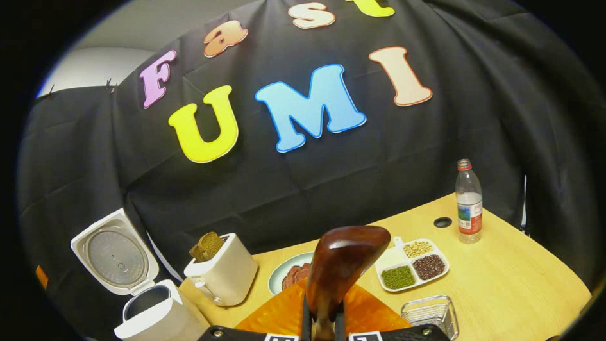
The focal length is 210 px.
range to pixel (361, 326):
0.066 m
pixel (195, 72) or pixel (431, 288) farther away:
pixel (195, 72)
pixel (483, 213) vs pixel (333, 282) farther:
pixel (483, 213)
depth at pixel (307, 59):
0.704 m
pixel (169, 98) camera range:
0.779 m
